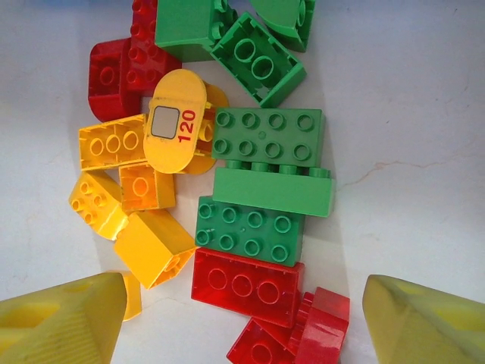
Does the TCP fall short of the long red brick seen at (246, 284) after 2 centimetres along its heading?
Yep.
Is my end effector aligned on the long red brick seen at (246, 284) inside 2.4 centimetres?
Nope.
